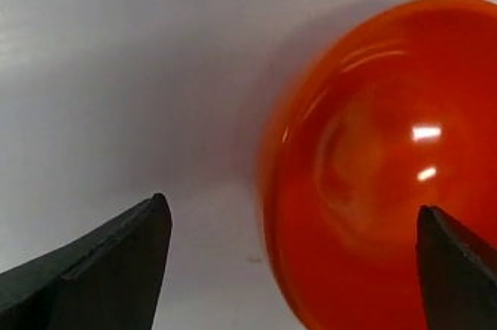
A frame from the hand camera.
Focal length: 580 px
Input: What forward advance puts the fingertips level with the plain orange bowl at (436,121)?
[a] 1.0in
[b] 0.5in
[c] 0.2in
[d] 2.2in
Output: [d] 2.2in
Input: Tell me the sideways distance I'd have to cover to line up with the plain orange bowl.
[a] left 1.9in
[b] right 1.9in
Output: [b] right 1.9in
